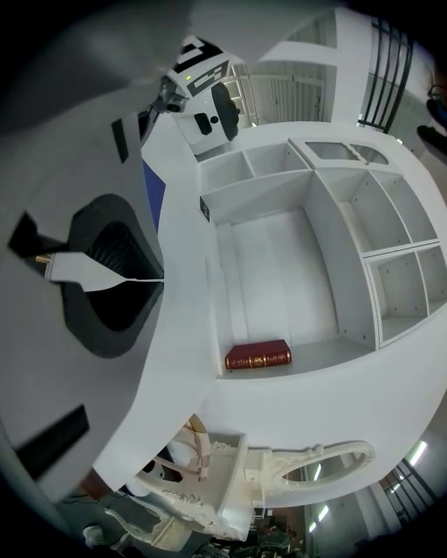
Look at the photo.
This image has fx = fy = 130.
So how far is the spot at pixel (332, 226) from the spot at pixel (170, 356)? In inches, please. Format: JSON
{"value_in": 25.8}
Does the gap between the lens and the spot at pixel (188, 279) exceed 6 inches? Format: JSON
{"value": true}
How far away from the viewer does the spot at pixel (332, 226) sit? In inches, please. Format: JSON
{"value_in": 16.4}
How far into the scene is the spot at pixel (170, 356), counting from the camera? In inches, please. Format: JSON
{"value_in": 8.1}
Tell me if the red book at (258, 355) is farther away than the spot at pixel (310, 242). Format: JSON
{"value": false}
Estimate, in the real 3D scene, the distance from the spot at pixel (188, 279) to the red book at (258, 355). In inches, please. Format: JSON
{"value_in": 13.4}
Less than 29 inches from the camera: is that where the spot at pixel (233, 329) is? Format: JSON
{"value": true}
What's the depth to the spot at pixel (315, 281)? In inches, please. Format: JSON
{"value_in": 22.1}
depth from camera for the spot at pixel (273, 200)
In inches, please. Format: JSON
{"value_in": 23.0}
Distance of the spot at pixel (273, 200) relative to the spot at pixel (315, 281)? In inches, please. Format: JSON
{"value_in": 17.6}
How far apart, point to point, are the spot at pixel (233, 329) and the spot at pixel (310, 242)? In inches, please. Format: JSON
{"value_in": 22.9}
